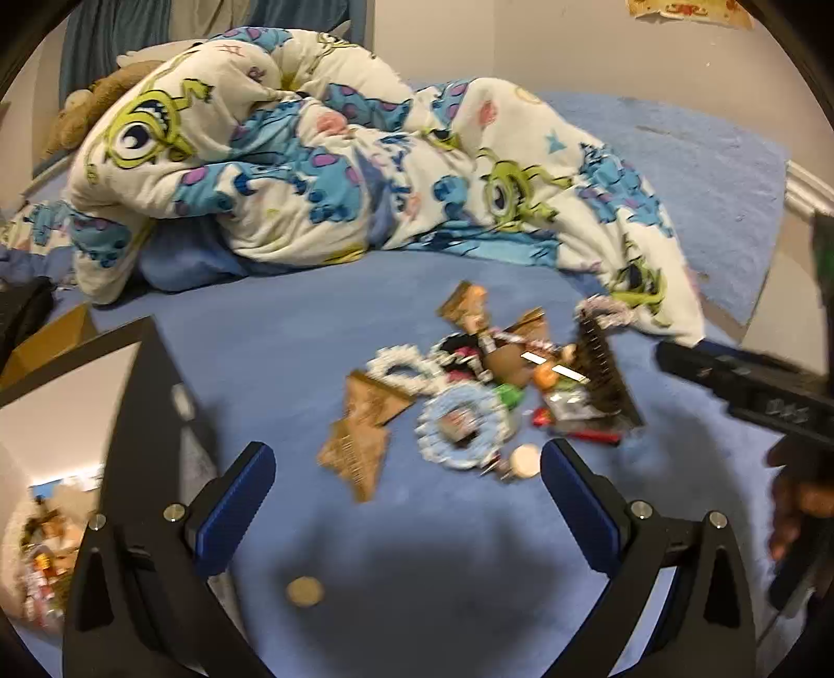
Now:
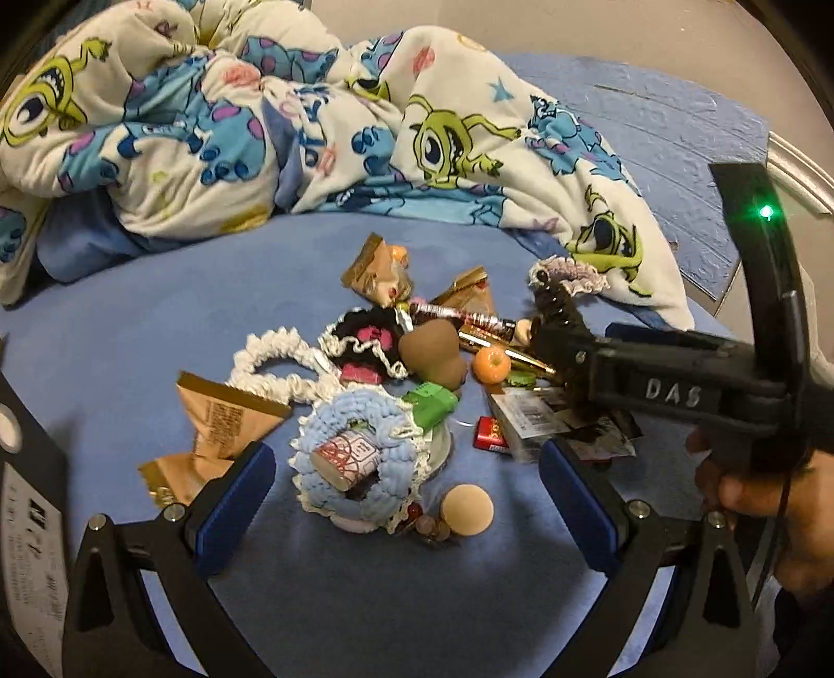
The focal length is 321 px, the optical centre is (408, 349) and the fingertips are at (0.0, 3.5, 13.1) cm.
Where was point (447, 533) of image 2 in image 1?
[515, 471]
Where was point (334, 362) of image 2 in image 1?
[444, 369]
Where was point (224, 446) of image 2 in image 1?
[376, 417]
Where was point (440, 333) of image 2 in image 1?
[511, 353]
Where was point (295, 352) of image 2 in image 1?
[413, 362]
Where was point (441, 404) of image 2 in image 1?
[512, 398]
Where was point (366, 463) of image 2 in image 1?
[471, 425]
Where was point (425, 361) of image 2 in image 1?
[502, 371]
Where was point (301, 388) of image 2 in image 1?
[422, 385]
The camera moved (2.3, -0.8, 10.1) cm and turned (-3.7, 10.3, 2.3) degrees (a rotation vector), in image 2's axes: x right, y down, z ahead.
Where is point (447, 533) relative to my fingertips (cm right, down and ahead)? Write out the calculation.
Same point in image 1: (515, 471)
Lens distortion: noticeable, but triangulation still works here
Corrected for the turn = (515, 471) rotated by (3.7, -10.3, -2.3) degrees = (456, 440)
Parallax in y = 440 - 533 = -93 px
Pixels from centre = 440 - 349 = 91 px
Depth = (focal length * move down - pixels from centre * move ahead) / parallax = (321 * (-0.8) - 91 * 10.1) / (-93) = (-256.8 - 919.1) / (-93) = -1175.9 / (-93) = 12.6 cm
Right of the camera ~ 1.8 cm
Down from the camera ~ 8.2 cm
From the fingertips = (right, down, depth) - fingertips = (1.8, 8.2, 12.6) - (0.0, 3.5, 13.1) = (1.8, 4.7, -0.5) cm
Between the fingers? no
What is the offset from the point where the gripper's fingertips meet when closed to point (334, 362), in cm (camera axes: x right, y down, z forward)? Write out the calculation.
Same point in image 1: (444, 369)
Lens distortion: small
Corrected for the turn = (444, 369) rotated by (3.7, -10.3, -2.3) degrees = (386, 348)
Parallax in x = 386 - 334 = 52 px
Pixels from centre = 386 - 408 = -22 px
Depth = (focal length * move right - pixels from centre * move ahead) / parallax = (321 * 2.3 - (-22) * 10.1) / 52 = (738.3 - (-222.2)) / 52 = 960.5 / 52 = 18.5 cm
Right of the camera = (x - centre x) * depth / focal length = (334 - 408) * 18.5 / 321 = -4.3 cm
Down from the camera = (y - centre y) * depth / focal length = (362 - 349) * 18.5 / 321 = 0.7 cm
From the fingertips = (right, down, depth) - fingertips = (-4.3, 0.7, 18.5) - (0.0, 3.5, 13.1) = (-4.3, -2.8, 5.4) cm
Between the fingers? no
